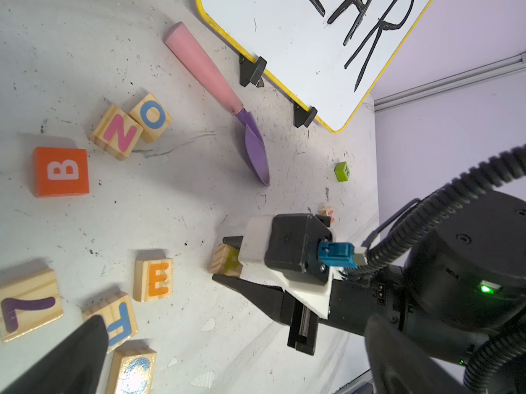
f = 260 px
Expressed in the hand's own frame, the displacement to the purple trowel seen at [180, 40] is 5.7 centimeters to the left, 9.3 centimeters up and 22.2 centimeters forward.
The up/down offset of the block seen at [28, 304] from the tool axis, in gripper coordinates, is 4.0 centimeters down.
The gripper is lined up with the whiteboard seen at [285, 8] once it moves 5.7 centimeters to the right and 12.7 centimeters up.
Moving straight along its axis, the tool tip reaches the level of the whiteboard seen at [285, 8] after 31.5 centimeters.
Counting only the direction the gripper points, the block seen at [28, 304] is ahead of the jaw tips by 4.4 centimeters.
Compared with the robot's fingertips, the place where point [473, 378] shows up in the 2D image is lower.
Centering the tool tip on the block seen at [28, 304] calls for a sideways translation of 12.6 centimeters to the left.
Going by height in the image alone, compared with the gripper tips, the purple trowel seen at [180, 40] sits higher.
